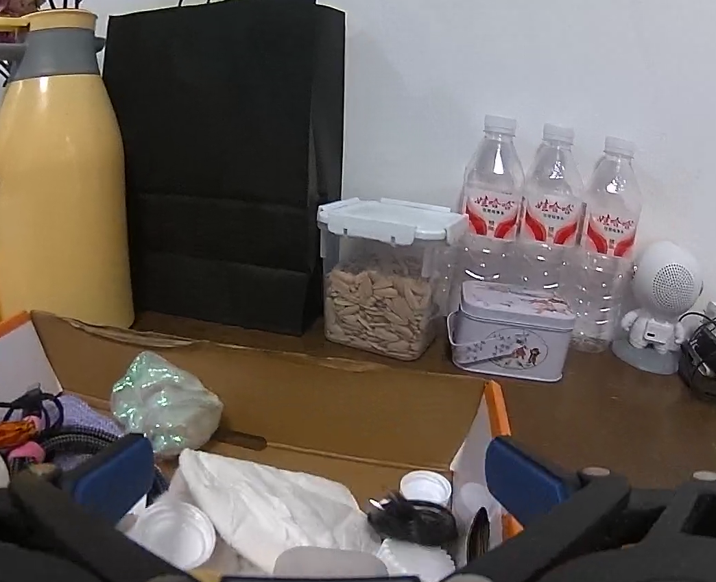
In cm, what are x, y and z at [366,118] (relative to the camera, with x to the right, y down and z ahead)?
(1.1, -18.8, 53.5)

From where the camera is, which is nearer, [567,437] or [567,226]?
[567,437]

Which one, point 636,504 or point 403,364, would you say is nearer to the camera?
point 636,504

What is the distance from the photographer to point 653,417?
15.22 inches

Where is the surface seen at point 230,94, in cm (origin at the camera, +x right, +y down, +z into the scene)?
(-11.7, -18.6, 44.4)

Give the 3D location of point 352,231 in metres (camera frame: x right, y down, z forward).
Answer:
(-0.005, -0.050, 0.426)

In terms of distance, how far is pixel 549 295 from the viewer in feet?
1.534

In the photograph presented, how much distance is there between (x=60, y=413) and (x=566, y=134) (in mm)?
487

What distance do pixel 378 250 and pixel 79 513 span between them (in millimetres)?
377

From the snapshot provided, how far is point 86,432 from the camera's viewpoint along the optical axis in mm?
239

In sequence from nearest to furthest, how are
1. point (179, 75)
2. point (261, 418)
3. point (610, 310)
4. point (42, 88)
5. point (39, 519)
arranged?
point (39, 519)
point (261, 418)
point (42, 88)
point (179, 75)
point (610, 310)

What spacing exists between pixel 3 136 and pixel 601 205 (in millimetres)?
555

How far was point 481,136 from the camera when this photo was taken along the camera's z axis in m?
0.516

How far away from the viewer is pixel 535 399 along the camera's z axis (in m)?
0.410

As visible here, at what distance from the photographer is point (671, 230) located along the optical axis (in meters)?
0.494

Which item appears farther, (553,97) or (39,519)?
(553,97)

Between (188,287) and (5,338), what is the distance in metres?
0.230

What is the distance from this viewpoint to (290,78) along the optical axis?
0.422 meters

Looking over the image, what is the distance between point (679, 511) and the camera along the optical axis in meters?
0.068

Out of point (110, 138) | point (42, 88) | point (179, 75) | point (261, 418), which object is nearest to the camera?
point (261, 418)

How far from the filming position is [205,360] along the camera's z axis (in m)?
0.305

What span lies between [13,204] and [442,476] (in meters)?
0.395

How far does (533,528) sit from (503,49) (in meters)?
0.519
